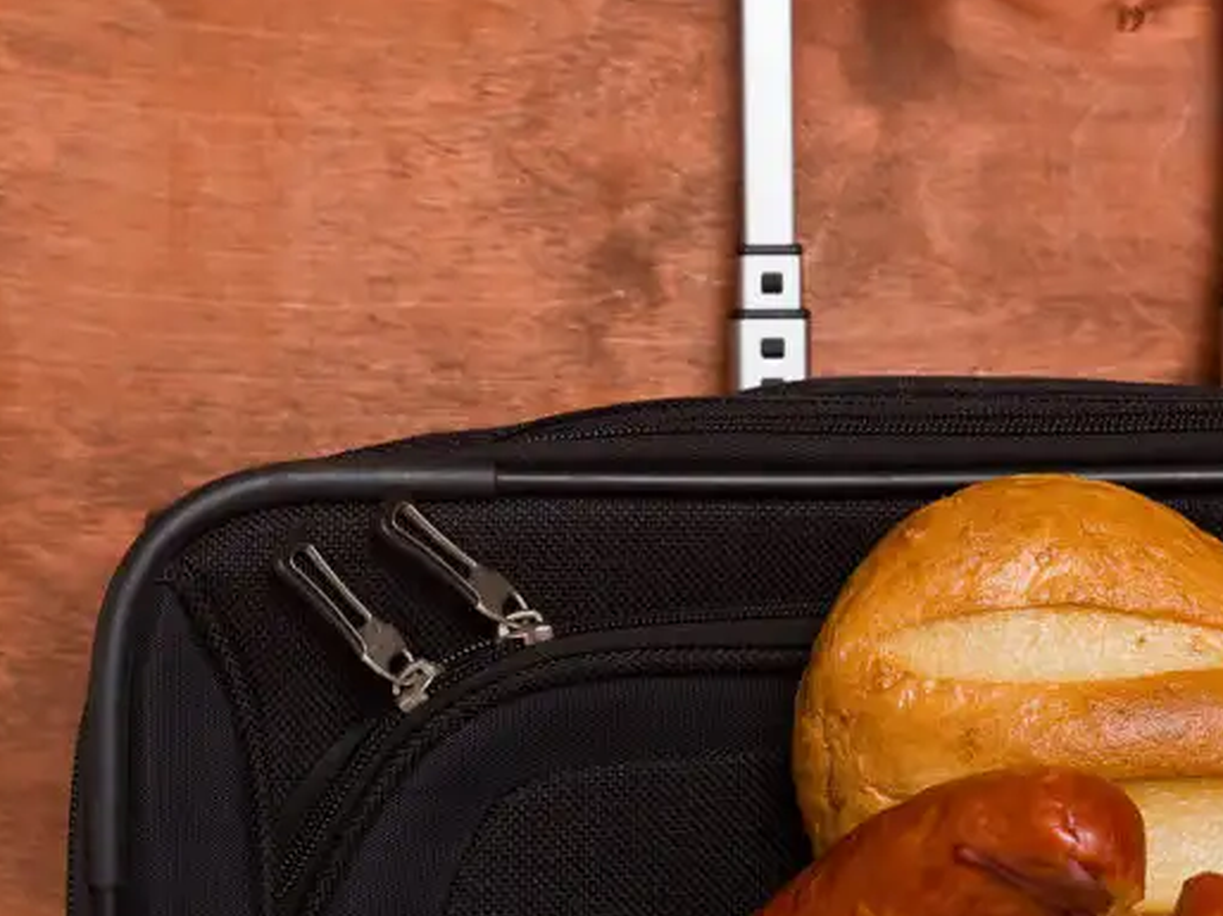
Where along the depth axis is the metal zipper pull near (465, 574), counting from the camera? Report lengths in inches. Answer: 23.1 in
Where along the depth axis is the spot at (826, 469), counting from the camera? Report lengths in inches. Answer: 23.5 in
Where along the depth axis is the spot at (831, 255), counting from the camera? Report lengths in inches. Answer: 28.3 in
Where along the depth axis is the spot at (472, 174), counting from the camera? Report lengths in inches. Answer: 28.3 in
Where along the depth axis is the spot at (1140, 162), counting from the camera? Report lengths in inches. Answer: 28.3 in
